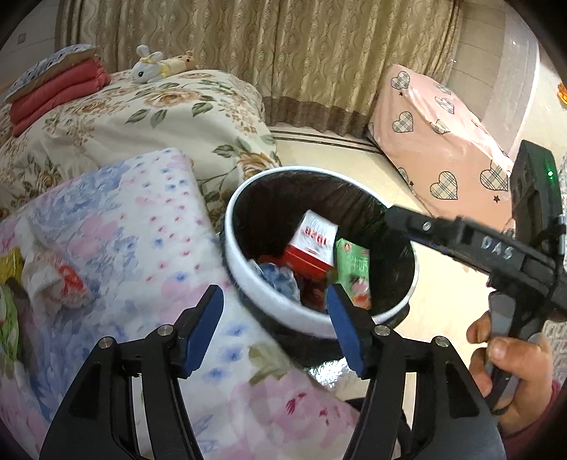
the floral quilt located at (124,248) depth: 189 millimeters
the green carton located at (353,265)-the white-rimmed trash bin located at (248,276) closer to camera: the white-rimmed trash bin
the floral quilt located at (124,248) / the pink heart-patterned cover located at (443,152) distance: 1518 millimeters
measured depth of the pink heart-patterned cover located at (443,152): 971 millimeters
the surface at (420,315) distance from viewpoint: 714 millimeters
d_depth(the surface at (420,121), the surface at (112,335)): 961 millimeters
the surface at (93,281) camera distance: 157 millimeters
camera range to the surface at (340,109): 1581 millimeters
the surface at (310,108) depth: 1583 millimeters
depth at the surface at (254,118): 597 millimeters
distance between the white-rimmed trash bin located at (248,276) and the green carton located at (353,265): 145 millimeters
